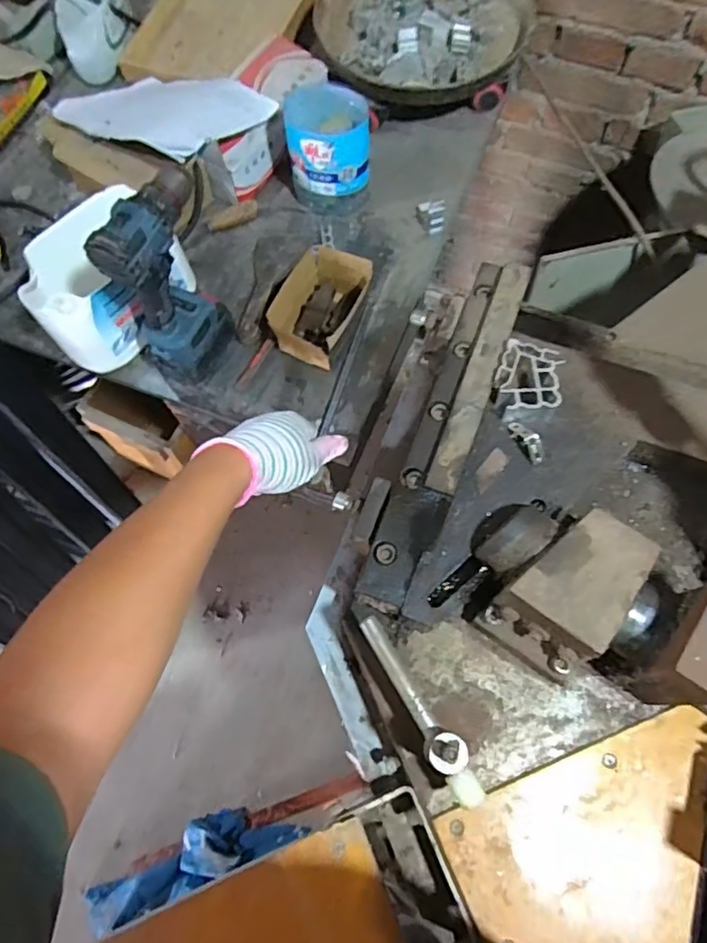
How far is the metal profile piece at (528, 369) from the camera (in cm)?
57.0
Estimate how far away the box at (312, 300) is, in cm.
81.3
